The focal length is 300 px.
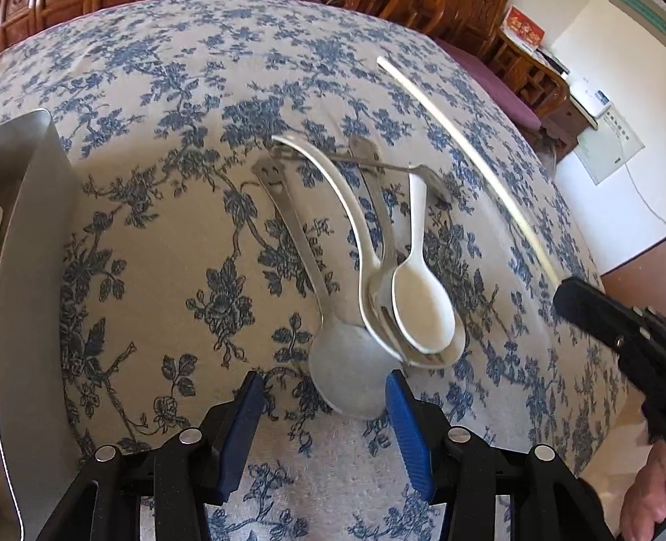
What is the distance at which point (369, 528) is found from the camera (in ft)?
0.338

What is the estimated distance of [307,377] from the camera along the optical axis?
0.425 ft

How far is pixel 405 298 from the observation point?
13.7cm

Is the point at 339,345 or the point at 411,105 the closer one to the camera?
the point at 339,345

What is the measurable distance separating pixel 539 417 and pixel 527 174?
0.975 feet

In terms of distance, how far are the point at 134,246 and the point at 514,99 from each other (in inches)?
48.11

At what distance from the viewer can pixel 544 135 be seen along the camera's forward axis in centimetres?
116.3

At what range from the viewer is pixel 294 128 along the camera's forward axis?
0.201m

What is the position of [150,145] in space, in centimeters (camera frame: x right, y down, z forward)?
(-11.7, -8.5, 15.8)

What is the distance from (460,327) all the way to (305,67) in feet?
0.899

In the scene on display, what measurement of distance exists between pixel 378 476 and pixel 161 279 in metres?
0.140

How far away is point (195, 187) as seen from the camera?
15.4cm

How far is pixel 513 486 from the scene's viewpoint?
5.6 cm

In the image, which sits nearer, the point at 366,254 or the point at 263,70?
the point at 366,254

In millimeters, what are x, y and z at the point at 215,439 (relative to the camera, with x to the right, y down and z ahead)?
(-34, 48, 72)

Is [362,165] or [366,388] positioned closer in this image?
[366,388]

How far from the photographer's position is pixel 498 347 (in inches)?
6.89
